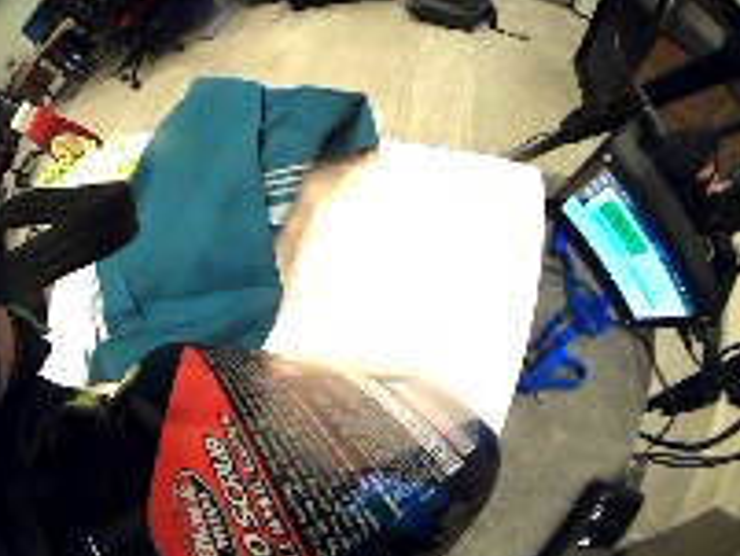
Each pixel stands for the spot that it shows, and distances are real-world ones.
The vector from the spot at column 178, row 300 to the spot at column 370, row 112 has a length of 23.6 centimetres.
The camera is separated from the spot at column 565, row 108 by 82.0 centimetres.
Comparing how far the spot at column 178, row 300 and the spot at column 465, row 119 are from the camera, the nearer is the spot at column 178, row 300.
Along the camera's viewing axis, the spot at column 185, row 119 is 19.2 centimetres out.
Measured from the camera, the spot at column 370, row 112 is 22.4 centimetres away.
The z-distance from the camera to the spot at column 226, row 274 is 19.8 centimetres.
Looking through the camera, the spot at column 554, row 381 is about 18.7 centimetres away.
